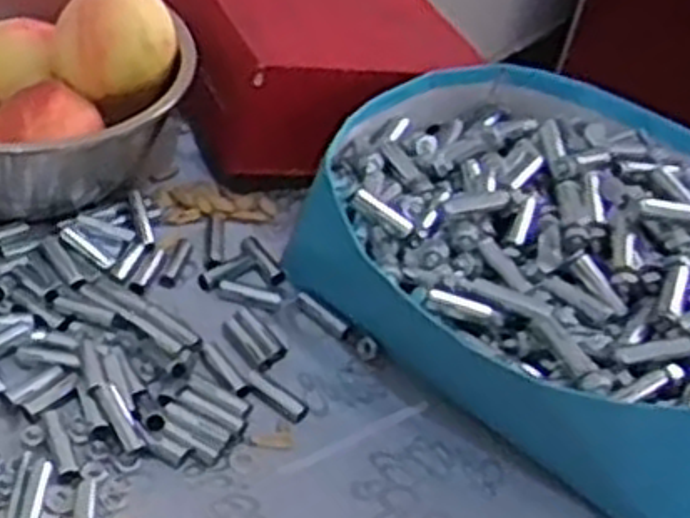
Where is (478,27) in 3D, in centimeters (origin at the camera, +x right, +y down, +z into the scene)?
(28.6, -51.7, 253.3)

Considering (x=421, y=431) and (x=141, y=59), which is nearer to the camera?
(x=421, y=431)

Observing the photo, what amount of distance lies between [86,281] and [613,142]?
34.0cm

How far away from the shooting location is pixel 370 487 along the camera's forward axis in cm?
55.9

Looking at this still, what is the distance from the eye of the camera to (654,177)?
692 mm

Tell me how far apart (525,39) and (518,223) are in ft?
6.55

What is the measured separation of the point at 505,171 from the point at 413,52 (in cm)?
13.7

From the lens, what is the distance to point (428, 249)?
1.956ft

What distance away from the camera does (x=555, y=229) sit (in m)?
0.62

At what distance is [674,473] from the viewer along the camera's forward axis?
53.2 centimetres

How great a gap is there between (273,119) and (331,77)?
46mm

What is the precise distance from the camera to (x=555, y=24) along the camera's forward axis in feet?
8.34

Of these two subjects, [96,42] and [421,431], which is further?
[96,42]

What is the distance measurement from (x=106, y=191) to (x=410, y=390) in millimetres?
240

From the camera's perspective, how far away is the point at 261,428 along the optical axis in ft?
1.87

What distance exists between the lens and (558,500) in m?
0.57

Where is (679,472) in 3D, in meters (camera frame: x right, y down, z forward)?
(0.155, 0.102, 0.531)

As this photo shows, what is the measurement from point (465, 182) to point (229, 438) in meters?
0.21

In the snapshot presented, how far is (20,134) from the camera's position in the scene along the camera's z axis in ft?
2.09

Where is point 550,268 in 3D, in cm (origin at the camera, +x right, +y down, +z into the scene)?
(10.7, 0.6, 59.6)

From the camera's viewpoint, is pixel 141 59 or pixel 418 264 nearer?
pixel 418 264
